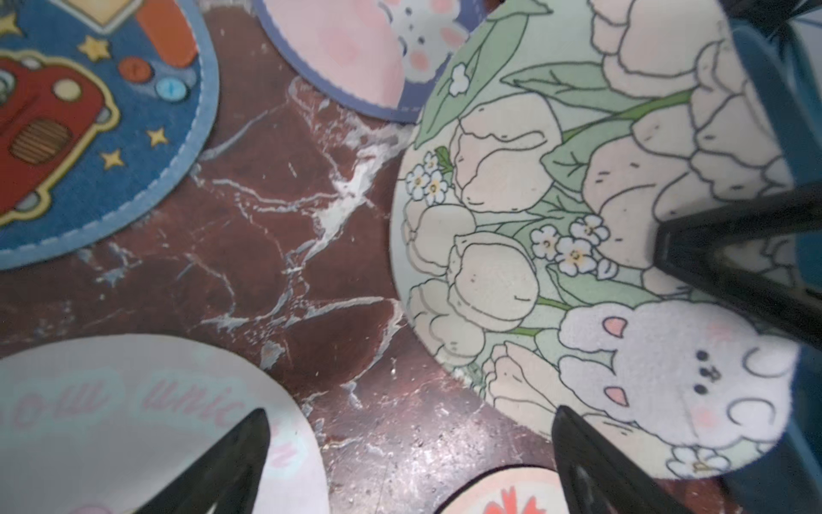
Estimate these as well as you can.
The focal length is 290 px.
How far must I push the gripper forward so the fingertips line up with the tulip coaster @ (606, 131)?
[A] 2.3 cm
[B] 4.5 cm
[B] 4.5 cm
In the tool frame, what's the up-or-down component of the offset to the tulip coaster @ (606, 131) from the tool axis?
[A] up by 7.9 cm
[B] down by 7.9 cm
[A] up by 7.9 cm
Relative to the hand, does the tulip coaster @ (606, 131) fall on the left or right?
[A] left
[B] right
[B] right
